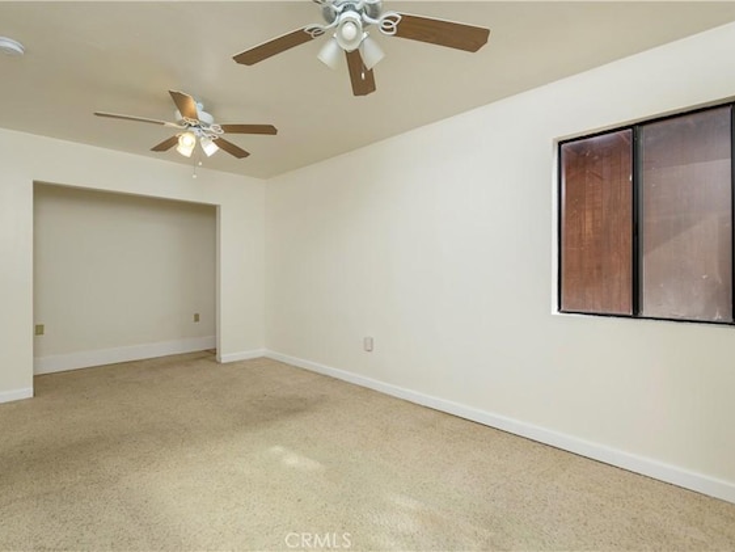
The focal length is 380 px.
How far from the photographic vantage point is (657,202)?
2.39 metres

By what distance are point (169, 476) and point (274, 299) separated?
10.0 ft

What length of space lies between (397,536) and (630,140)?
2649mm

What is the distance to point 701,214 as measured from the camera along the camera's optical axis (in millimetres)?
2247

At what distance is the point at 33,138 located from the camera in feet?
11.2

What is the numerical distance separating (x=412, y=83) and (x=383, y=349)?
7.67 feet

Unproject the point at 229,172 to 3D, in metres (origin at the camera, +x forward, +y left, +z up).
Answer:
(4.78, 1.77, 1.33)

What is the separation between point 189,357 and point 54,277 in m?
1.87

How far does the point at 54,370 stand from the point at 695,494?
5914mm

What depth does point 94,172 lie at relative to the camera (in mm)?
3773

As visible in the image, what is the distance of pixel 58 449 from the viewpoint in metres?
2.43

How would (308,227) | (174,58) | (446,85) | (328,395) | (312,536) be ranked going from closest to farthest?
1. (312,536)
2. (174,58)
3. (446,85)
4. (328,395)
5. (308,227)

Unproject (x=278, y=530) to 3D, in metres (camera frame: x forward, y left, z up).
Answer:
(1.73, 0.41, -1.17)

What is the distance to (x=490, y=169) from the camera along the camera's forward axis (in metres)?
2.97

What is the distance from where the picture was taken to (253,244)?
5129 millimetres

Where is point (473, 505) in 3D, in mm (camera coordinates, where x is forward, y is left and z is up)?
(1971, -538, -1173)

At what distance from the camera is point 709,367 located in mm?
2133

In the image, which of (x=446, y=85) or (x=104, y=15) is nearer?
(x=104, y=15)

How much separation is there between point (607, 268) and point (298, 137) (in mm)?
2740

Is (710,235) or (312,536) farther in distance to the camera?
(710,235)

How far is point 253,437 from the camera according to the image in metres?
2.68

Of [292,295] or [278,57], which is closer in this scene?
[278,57]

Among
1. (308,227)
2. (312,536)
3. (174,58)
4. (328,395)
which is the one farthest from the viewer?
(308,227)
